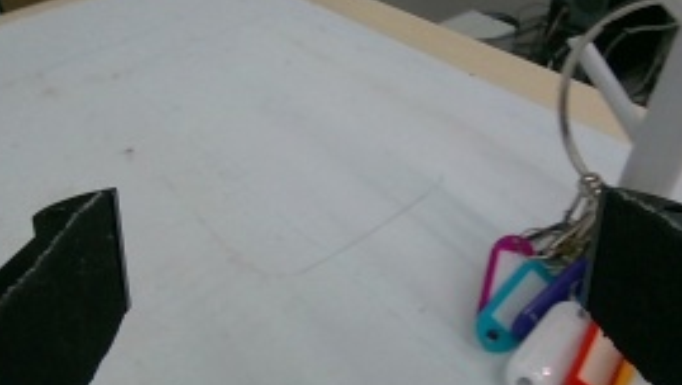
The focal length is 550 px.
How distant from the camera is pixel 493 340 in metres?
0.25

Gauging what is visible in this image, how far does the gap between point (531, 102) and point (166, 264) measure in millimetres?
271

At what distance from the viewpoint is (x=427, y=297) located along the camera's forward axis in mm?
271

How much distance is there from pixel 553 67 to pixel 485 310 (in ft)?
5.15

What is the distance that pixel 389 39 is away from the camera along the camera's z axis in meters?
0.48

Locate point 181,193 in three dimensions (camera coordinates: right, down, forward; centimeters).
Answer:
(-10.0, 0.1, 33.5)

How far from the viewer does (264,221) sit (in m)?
0.31

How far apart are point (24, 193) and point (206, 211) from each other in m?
0.13

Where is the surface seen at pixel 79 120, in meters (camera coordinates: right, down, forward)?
(-0.198, -0.055, 0.402)

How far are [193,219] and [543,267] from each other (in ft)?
0.62

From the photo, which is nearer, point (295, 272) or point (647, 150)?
point (647, 150)

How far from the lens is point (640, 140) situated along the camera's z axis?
0.746 ft

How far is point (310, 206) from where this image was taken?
323 mm

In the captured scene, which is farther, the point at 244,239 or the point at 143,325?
the point at 244,239

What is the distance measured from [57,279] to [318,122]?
1.060 feet

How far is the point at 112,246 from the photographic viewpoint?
8.9 cm

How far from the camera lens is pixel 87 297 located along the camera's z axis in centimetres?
8.0

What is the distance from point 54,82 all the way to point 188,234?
24.1cm

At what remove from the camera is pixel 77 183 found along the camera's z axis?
1.132 ft

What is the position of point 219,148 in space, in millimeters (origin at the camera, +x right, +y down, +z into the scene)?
(-83, -30, 369)

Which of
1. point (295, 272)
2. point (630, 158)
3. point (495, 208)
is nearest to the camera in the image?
point (630, 158)

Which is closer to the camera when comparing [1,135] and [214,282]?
[214,282]

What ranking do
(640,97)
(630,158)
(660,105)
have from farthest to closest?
1. (640,97)
2. (630,158)
3. (660,105)
